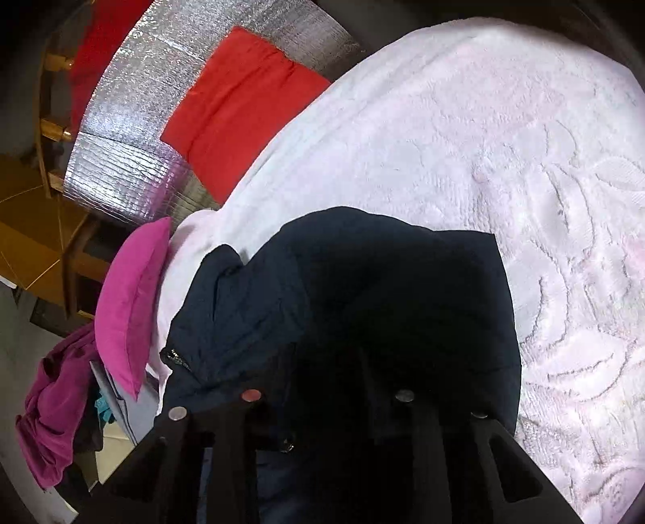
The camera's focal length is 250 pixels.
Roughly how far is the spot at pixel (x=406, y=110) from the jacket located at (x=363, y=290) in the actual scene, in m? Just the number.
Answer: 0.188
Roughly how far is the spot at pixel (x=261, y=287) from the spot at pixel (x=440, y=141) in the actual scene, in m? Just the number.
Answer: 0.170
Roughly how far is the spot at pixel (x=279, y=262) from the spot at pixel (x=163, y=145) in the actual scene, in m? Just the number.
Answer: 0.769
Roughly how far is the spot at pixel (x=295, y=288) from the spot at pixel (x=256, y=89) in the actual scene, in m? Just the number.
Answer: 0.535
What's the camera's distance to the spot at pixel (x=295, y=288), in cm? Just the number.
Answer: 14.5
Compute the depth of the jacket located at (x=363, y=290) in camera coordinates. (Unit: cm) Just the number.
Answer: 12.2
